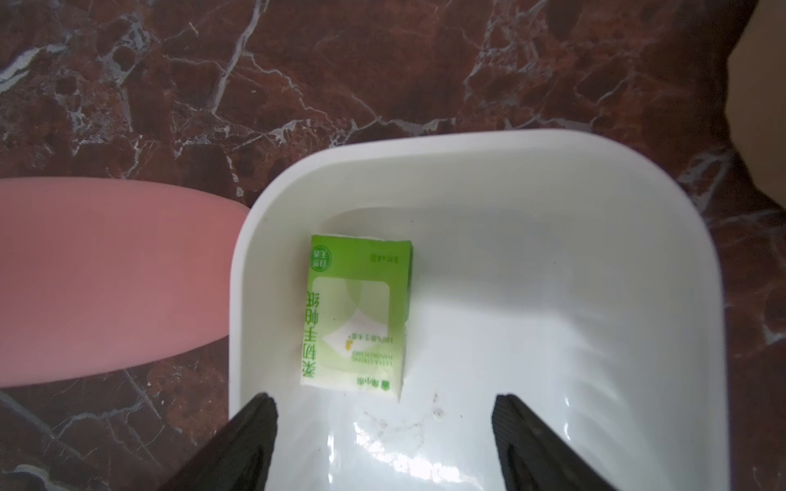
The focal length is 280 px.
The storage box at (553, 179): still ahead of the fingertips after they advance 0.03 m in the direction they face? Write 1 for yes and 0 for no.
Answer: 1
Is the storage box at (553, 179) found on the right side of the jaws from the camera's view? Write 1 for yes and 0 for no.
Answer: 1
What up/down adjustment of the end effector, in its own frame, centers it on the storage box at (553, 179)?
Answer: 0.062 m up
